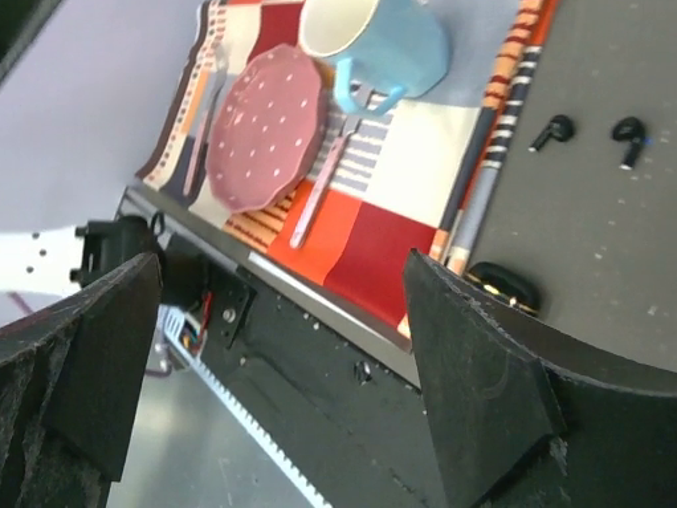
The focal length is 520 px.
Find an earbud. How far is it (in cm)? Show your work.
Pixel: (629, 129)
Opposite edges: (628, 117), (628, 169)
Size in pixels = 169 − 117 = 52 px
Real size ≈ 3.1 cm
Distance = focal length × real size ÷ size in pixels = 520 × 3.1 ÷ 52 = 31.0 cm
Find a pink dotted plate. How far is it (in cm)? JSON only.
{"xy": [266, 130], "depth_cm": 58.9}
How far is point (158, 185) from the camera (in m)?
0.761
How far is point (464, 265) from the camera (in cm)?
37.5
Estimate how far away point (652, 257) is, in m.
0.295
